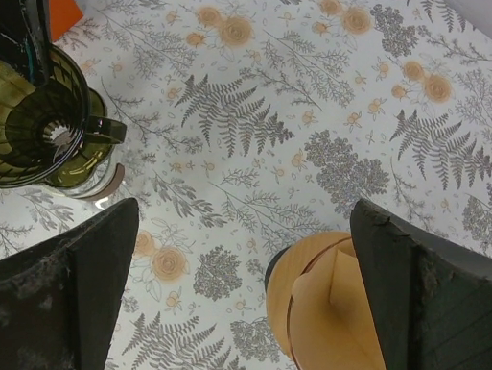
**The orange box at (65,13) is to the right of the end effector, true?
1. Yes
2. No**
2

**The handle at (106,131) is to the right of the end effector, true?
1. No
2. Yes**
1

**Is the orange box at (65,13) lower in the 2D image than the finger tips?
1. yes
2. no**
2

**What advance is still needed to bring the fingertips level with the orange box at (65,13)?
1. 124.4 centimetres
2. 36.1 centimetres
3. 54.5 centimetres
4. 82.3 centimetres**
2

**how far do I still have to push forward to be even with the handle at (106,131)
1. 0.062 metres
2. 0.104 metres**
2

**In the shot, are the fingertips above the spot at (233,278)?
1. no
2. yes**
2

